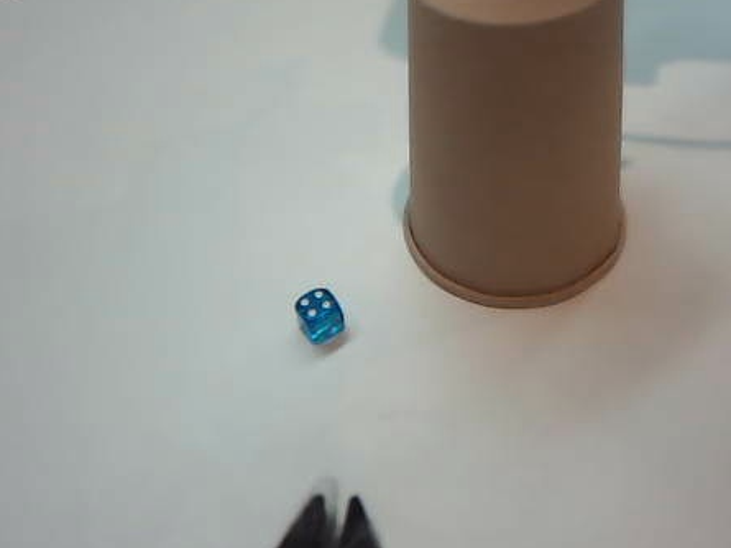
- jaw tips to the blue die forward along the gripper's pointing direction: 4.5 inches
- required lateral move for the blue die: left
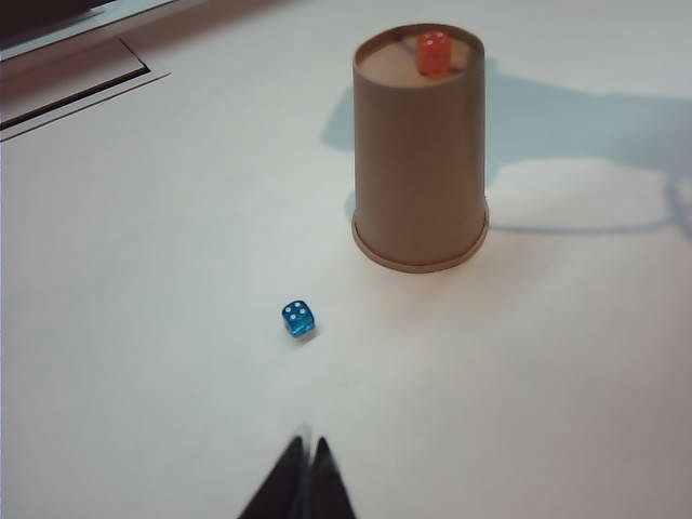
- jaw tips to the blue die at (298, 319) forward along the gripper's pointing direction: 4.5 inches
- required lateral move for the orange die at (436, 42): right
